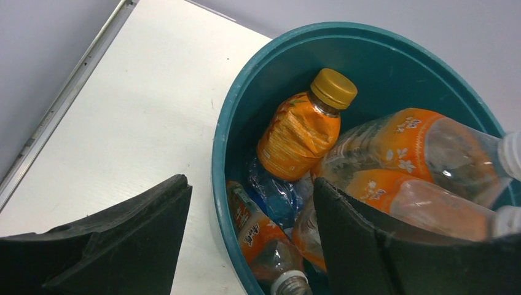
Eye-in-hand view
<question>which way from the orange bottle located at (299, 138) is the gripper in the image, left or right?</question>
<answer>left</answer>
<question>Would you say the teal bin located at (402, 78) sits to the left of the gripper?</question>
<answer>no</answer>
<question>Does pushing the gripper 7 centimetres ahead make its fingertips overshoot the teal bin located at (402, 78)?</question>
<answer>no</answer>
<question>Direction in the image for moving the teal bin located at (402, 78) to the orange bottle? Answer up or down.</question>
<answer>down</answer>
